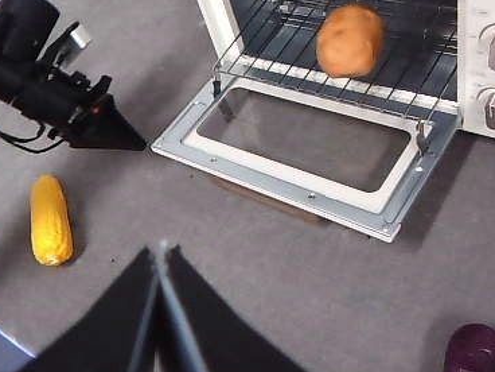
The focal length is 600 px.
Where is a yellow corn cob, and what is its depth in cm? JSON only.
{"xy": [50, 221], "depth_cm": 70.3}
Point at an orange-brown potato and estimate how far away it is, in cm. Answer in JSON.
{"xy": [349, 46], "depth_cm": 59.1}
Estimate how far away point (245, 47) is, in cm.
74.6
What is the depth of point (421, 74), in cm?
63.6
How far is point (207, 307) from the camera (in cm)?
10.0
